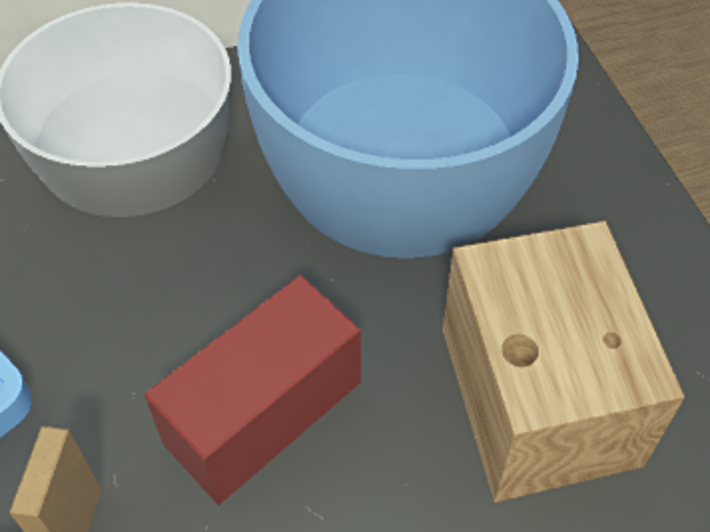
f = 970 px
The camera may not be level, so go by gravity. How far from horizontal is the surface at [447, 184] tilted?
88°.
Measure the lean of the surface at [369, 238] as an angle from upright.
15°.
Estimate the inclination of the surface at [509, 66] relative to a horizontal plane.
78°.
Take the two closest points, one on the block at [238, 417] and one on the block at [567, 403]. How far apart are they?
1.7 inches.
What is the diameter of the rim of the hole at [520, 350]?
0.6 inches.
